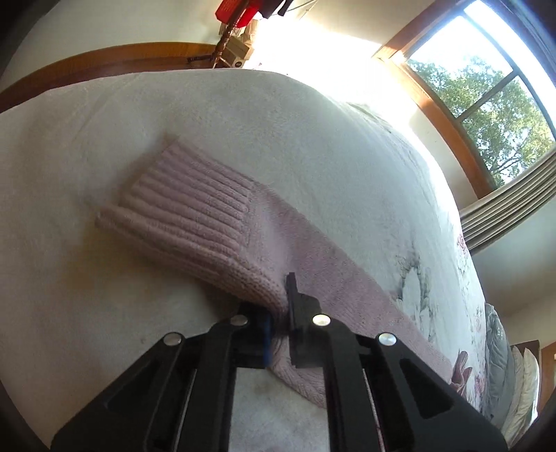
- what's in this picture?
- A wrist-camera view of a black gripper at a dusty pink knitted garment lying on a pale bed cover, with a bright window at the upper right.
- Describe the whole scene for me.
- The camera looks over a bed with a pale, faintly patterned cover, and a mauve knit garment with a ribbed end is stretched across it. Black gripper fingers reach in from the bottom edge to the fabric. Behind the bed there's a wood-framed window with trees outside, and some pillows sit at the far right.
- Checking: how far is the ribbed cuff @ (x=188, y=205) from my camera right now (cm)?
- The ribbed cuff @ (x=188, y=205) sits about 10.8 cm away.
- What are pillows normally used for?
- They support your head while you sleep or rest.
- Let me know the depth of the spot at (x=377, y=362). Report lengths in cm.
- I'd say 5.7 cm.
